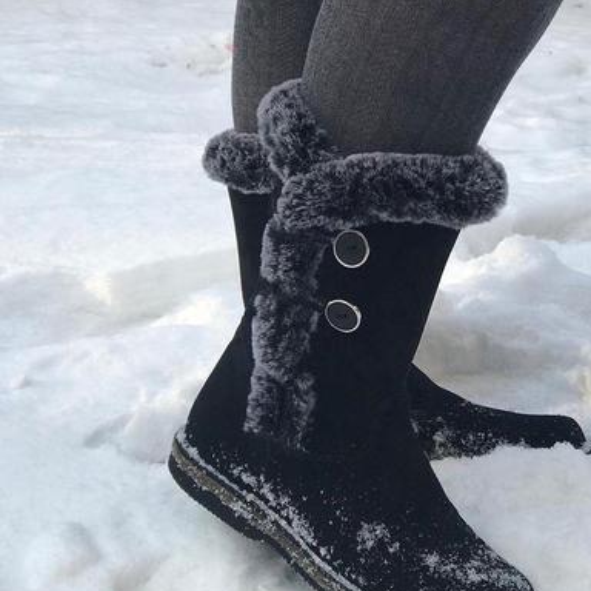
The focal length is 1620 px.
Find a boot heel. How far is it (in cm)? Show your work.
Location: (208, 497)
Edges: (168, 460), (262, 540)
Span in the image = sqrt((262 - 168)^2 + (540 - 460)^2) = 123 px
Physical span ≈ 8.5 cm
Depth = focal length * physical span / span in the image = 1620 * 8.5 / 123 = 112.0 cm
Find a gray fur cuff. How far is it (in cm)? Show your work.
Location: (370, 176)
Edges: (262, 142), (499, 207)
Span in the image = sqrt((499 - 262)^2 + (207 - 142)^2) = 246 px
Physical span ≈ 15.2 cm
Depth = focal length * physical span / span in the image = 1620 * 15.2 / 246 = 100.1 cm
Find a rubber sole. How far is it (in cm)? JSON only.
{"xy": [316, 568], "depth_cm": 107.5}
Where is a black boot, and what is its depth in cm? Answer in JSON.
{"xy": [350, 391], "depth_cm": 106.4}
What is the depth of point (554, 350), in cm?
147.1
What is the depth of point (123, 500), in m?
1.164
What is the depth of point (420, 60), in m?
0.973
